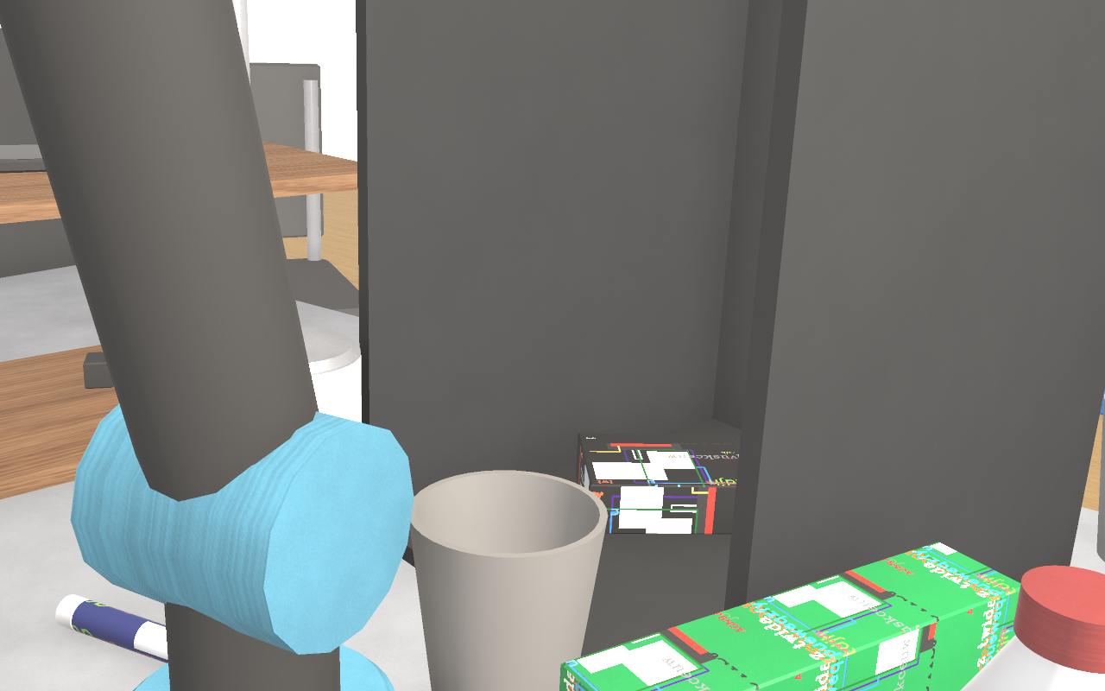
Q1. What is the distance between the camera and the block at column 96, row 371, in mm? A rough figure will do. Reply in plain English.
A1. I'd say 760 millimeters.

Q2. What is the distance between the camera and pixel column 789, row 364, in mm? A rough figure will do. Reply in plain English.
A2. I'd say 370 millimeters.

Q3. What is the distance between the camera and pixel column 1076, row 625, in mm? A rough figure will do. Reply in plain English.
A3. I'd say 264 millimeters.

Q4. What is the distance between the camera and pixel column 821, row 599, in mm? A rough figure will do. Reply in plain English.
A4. I'd say 372 millimeters.

